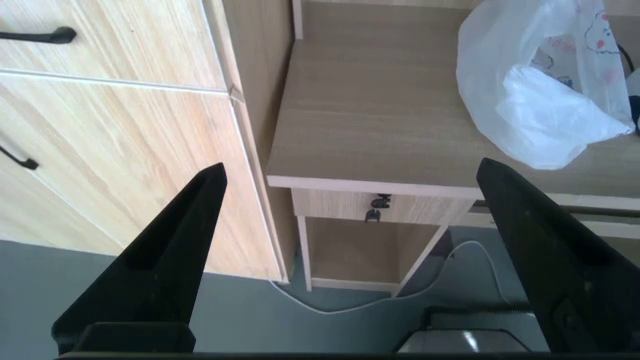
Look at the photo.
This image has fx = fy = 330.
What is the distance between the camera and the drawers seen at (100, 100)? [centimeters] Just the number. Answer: 45.3
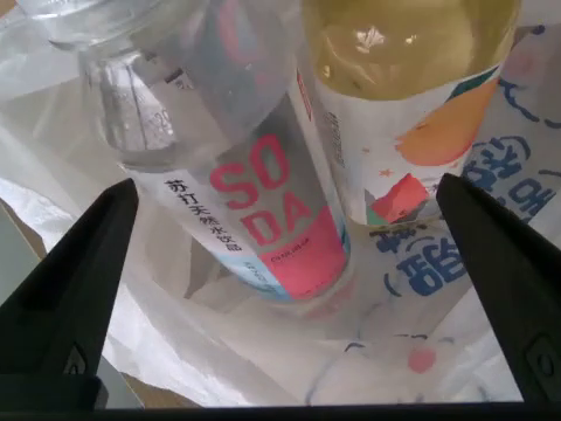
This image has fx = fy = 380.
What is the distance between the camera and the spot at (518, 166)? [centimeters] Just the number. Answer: 21.5
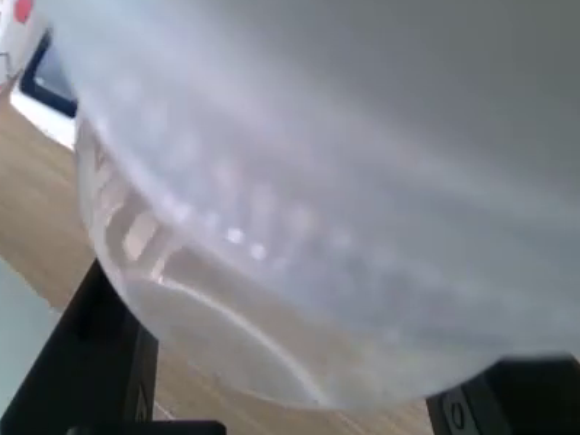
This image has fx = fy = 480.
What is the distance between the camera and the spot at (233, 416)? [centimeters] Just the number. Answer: 29.0
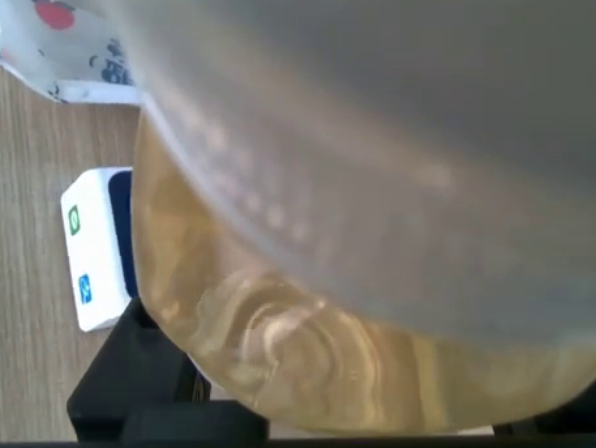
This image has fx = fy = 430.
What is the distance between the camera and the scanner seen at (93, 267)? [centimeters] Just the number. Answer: 25.6
